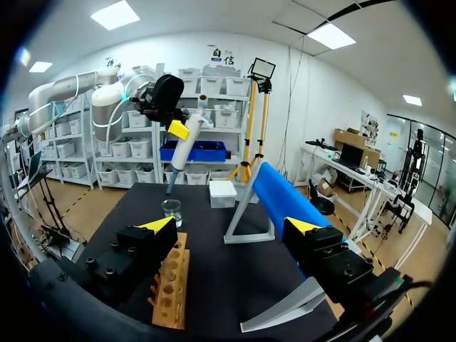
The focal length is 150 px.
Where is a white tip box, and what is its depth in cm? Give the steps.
Pixel: (222, 193)
Edges: (209, 194), (236, 194)
Size in the image = 236 - 209 = 27 px
True size ≈ 10.8 cm
Distance from the camera = focal length × true size / size in the image = 150 × 10.8 / 27 = 60.0 cm
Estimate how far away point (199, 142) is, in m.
2.281
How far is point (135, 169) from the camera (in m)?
1.954
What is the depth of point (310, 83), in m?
2.269
